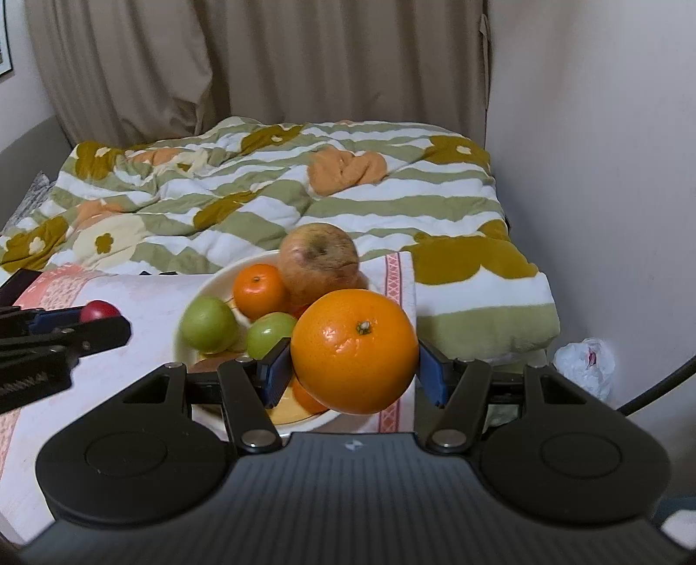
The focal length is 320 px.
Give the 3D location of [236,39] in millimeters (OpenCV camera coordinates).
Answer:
(-465, -919, 1010)

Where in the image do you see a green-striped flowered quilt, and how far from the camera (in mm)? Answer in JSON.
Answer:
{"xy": [260, 204], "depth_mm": 723}

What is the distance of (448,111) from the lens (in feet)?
4.078

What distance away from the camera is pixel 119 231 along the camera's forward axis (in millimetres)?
737

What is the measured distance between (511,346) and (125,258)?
2.868 feet

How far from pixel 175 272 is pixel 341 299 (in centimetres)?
55.3

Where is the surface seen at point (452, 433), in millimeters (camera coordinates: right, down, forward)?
(20, 34, 58)

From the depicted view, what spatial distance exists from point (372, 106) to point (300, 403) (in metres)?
1.296

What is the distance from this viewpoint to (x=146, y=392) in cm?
7.3

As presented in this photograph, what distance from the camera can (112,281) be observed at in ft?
1.247

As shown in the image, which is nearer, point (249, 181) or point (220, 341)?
point (220, 341)

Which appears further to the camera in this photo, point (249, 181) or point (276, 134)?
point (276, 134)

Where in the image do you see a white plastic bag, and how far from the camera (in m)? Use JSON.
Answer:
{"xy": [584, 360], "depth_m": 0.502}

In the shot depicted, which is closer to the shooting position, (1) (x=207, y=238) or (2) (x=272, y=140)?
(1) (x=207, y=238)

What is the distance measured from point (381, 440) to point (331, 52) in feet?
4.473

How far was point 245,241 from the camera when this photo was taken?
25.71 inches

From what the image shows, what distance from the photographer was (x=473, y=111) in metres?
1.120

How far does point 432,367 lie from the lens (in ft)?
0.359

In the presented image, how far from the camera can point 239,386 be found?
8.1 centimetres
